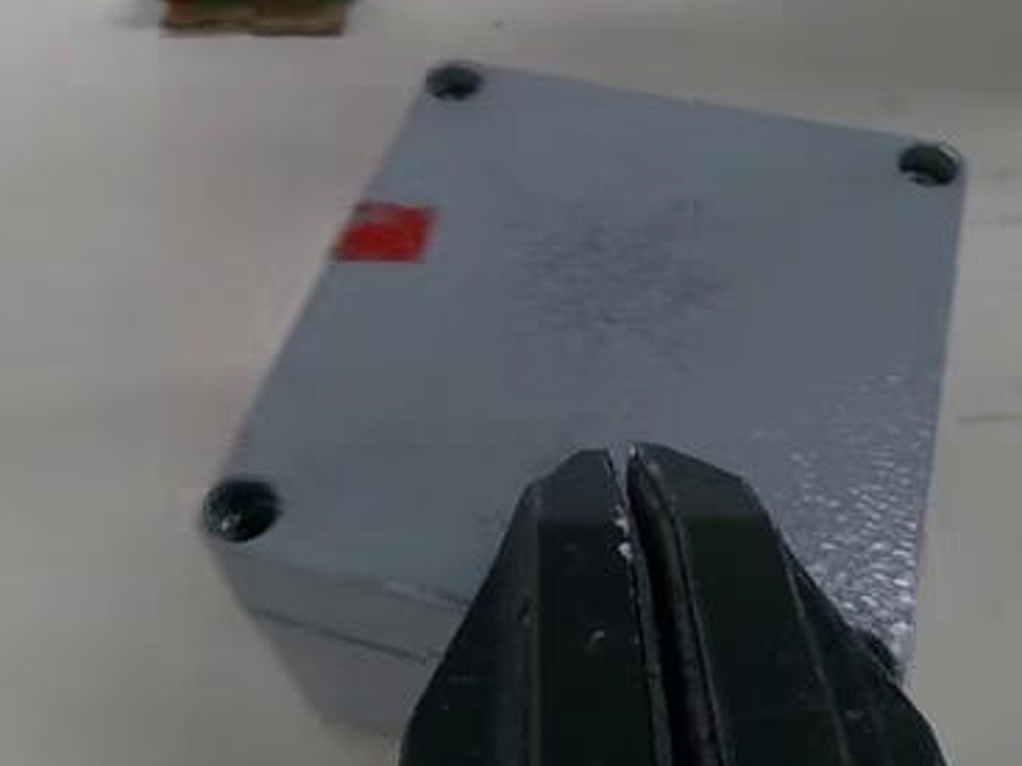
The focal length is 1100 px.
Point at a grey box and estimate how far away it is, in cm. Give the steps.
Pixel: (717, 285)
Endpoints: (269, 378), (930, 455)
Span in the image = √((930 − 269)² + (455 − 378)²) = 665 px
True span ≈ 6.9 cm
Distance = focal length × true span ÷ span in the image = 1100 × 6.9 ÷ 665 = 11.4 cm
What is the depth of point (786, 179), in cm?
13.4
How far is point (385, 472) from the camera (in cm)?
10.9
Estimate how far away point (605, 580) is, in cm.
7.0
